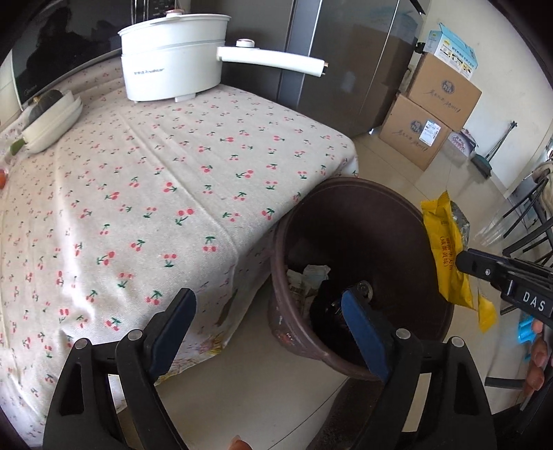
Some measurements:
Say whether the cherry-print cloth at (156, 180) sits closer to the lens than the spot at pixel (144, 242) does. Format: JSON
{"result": false}

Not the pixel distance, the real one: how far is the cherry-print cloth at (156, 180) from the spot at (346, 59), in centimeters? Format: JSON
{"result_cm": 59.4}

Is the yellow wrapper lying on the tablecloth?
No, it isn't.

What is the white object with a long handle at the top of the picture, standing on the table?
It is a white cooking pot with a lid.

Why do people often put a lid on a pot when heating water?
A lid keeps heat and steam in, so the water boils sooner.

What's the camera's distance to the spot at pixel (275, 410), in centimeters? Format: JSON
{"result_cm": 31.4}

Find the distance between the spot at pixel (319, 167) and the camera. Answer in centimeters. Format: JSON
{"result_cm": 23.4}

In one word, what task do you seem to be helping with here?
Cleaning

